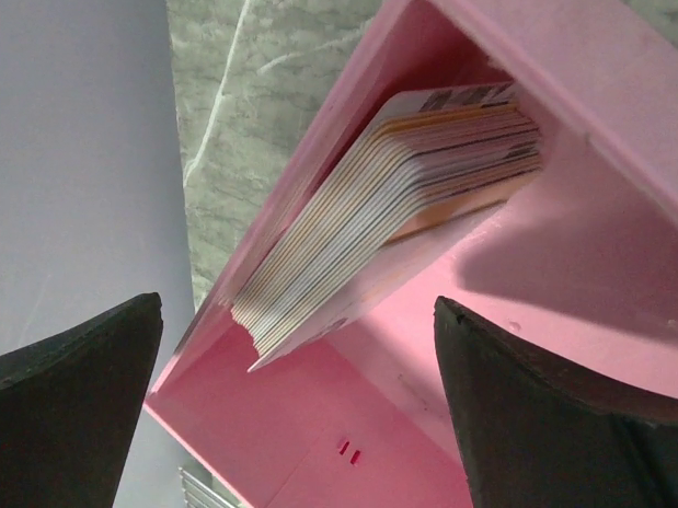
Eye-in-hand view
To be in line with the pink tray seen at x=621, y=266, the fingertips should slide 9.0 centimeters right.
